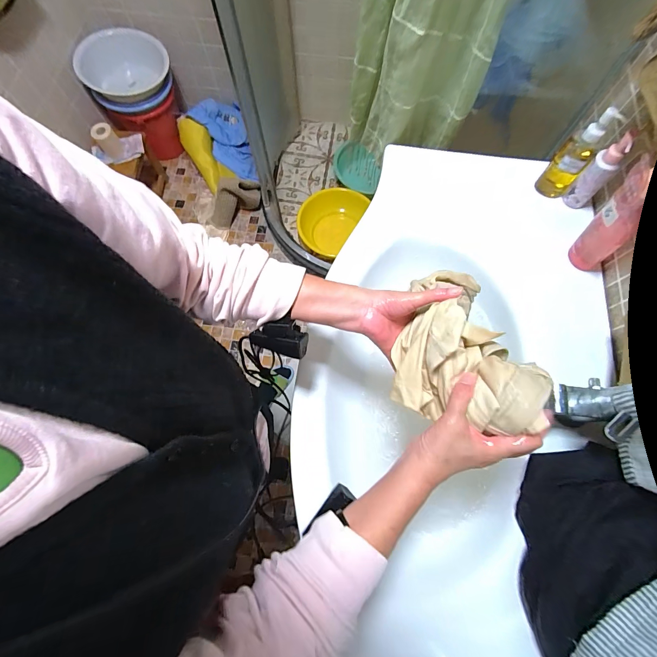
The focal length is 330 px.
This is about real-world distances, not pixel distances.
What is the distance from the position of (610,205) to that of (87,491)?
28.27 inches

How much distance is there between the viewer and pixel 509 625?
47.4 centimetres

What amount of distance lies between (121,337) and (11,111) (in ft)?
0.437

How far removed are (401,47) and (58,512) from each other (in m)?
0.728

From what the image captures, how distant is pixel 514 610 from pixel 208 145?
2117 millimetres

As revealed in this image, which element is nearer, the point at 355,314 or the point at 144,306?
the point at 144,306

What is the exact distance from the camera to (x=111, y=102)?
5.240 feet

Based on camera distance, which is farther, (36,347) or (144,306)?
(144,306)

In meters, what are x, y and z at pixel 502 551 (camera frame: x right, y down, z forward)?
(0.275, 0.352, 0.526)

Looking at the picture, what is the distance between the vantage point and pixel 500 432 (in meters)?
0.335

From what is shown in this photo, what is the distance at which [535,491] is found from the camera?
480 mm

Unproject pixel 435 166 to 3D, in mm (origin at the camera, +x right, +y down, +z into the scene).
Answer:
(237, -359, 736)

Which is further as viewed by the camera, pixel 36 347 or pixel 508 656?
pixel 508 656

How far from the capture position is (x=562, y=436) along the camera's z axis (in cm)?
53.0

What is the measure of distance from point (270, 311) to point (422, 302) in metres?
0.185

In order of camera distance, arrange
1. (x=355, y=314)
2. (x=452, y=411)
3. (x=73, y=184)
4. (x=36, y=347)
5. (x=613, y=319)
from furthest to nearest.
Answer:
(x=613, y=319) > (x=355, y=314) > (x=452, y=411) > (x=73, y=184) > (x=36, y=347)

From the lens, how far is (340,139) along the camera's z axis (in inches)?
77.72

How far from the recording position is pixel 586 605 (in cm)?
37.7

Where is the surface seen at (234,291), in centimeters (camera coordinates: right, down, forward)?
(-10.6, -4.2, 37.7)

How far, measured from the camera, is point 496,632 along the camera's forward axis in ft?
1.558

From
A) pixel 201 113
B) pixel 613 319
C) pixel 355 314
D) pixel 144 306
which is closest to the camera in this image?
pixel 144 306

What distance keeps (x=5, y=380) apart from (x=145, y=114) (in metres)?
2.043

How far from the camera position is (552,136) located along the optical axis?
827 mm
